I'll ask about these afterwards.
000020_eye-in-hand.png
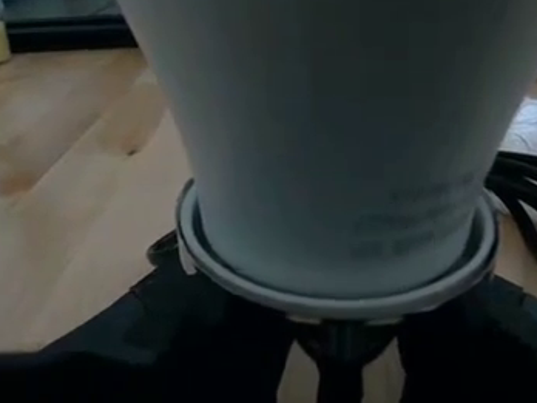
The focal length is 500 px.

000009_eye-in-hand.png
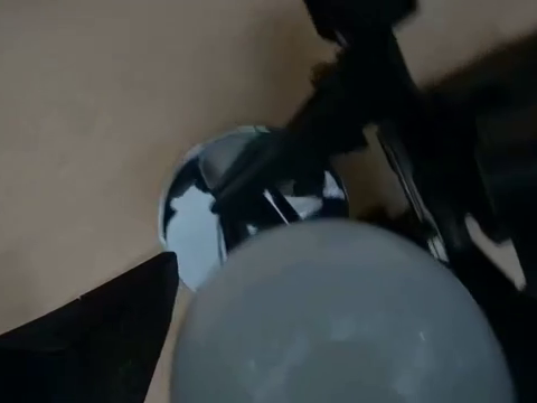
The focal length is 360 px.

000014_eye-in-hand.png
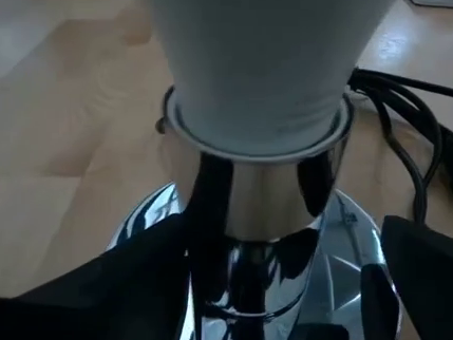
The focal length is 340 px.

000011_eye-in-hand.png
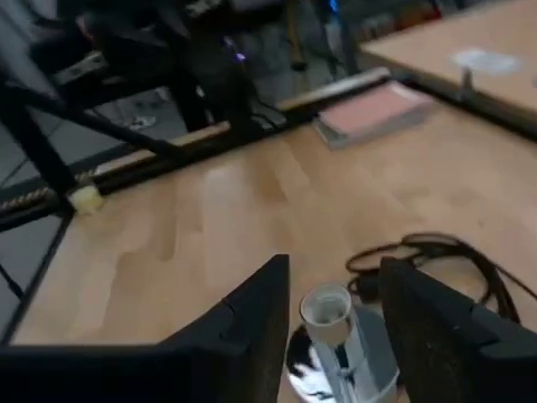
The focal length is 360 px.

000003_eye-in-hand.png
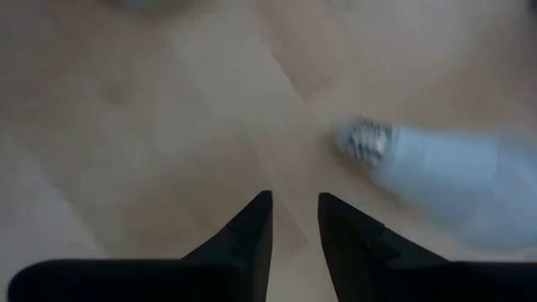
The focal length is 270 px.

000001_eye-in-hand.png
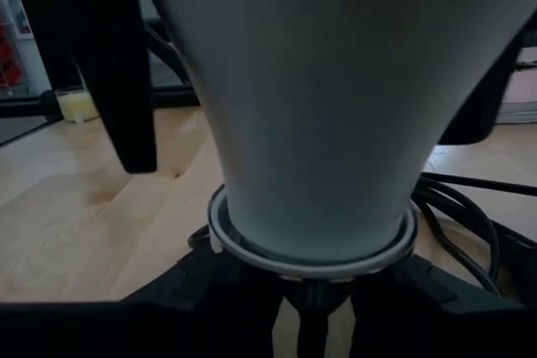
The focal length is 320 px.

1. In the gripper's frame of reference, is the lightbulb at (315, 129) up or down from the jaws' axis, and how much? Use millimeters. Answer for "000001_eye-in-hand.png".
Up 45 mm.
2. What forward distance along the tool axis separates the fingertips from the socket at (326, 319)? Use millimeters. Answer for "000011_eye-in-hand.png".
122 mm.
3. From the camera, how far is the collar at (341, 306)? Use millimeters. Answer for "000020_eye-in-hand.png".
67 mm.
